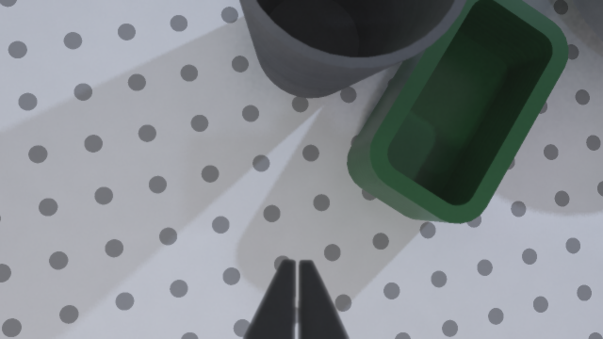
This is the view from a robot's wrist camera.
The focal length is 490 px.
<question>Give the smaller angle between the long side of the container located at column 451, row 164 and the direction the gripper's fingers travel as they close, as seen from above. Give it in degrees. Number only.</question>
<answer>59</answer>
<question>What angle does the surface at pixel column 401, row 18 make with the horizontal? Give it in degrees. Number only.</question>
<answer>83</answer>
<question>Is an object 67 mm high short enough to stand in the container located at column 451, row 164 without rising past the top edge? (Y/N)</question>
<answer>N</answer>
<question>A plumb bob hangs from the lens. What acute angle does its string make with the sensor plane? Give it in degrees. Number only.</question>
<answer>82</answer>
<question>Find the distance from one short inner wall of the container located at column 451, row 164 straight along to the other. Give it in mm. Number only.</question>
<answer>79</answer>
